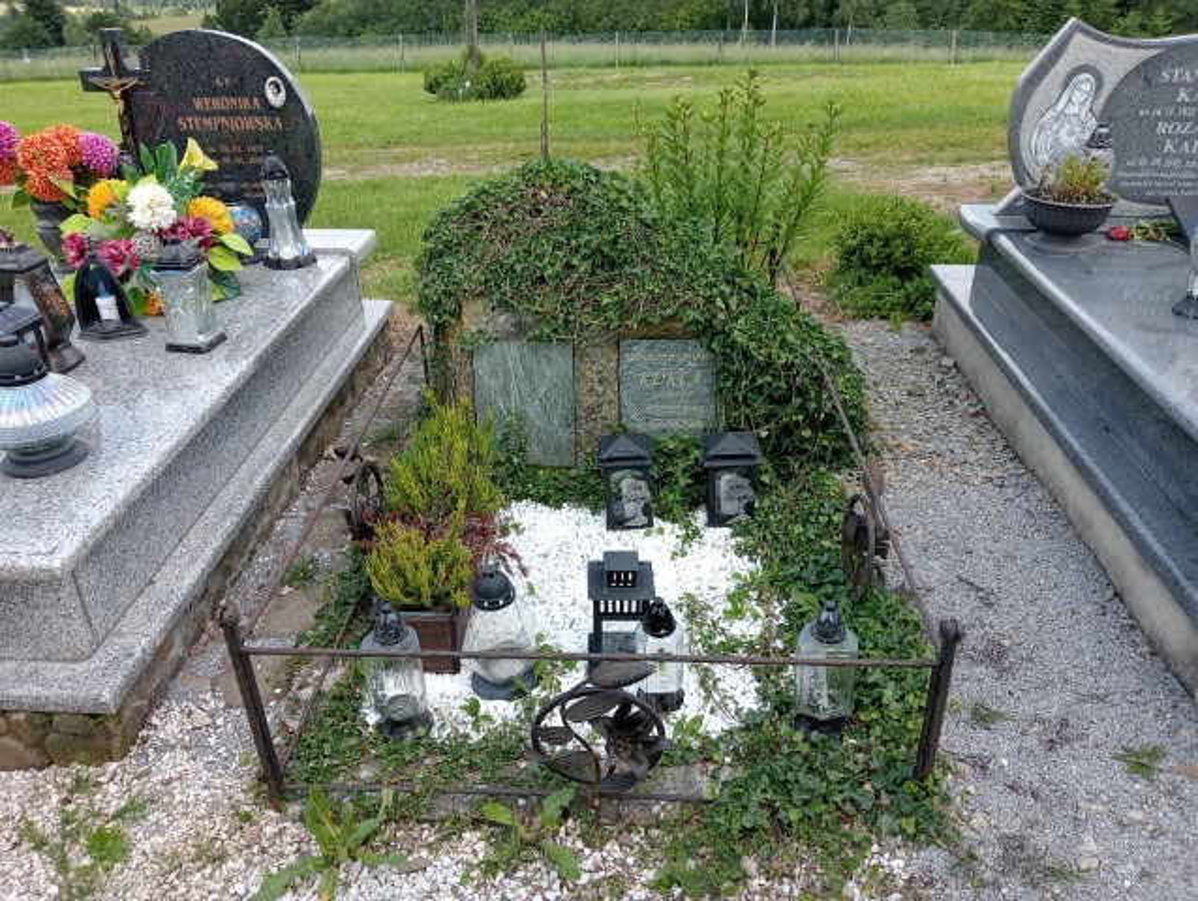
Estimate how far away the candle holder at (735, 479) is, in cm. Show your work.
Opposite edges: (725, 431), (728, 526)
Physical size ≈ 24.7 cm
Size in the image = √((728 - 725)² + (526 - 431)²) = 95 px
Focal length ≈ 970 px
Depth = focal length · physical size / size in the image = 970 · 24.7 / 95 = 252.2 cm
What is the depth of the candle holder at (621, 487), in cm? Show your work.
Opposite edges: (623, 433), (627, 529)
Physical size ≈ 25.3 cm
Size in the image = √((627 - 623)² + (529 - 433)²) = 96 px
Depth = focal length · physical size / size in the image = 970 · 25.3 / 96 = 255.6 cm
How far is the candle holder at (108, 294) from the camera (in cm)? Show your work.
Opposite edges: (89, 254), (133, 337)
Physical size ≈ 26.7 cm
Size in the image = √((133 - 89)² + (337 - 254)²) = 94 px
Depth = focal length · physical size / size in the image = 970 · 26.7 / 94 = 275.5 cm
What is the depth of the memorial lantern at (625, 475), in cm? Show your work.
Opposite edges: (623, 433), (628, 529)
Physical size ≈ 25.4 cm
Size in the image = √((628 - 623)² + (529 - 433)²) = 96 px
Depth = focal length · physical size / size in the image = 970 · 25.4 / 96 = 256.6 cm
